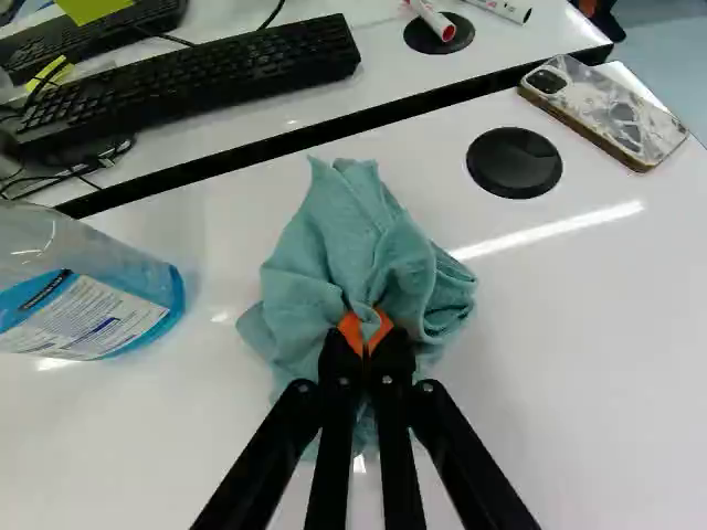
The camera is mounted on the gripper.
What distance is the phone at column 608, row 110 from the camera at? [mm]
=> roughly 264 millimeters
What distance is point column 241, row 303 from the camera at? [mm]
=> roughly 237 millimeters
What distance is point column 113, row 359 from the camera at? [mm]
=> roughly 226 millimeters
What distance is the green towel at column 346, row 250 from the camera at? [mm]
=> roughly 153 millimeters
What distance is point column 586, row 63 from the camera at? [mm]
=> roughly 316 millimeters
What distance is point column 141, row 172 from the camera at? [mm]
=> roughly 300 millimeters
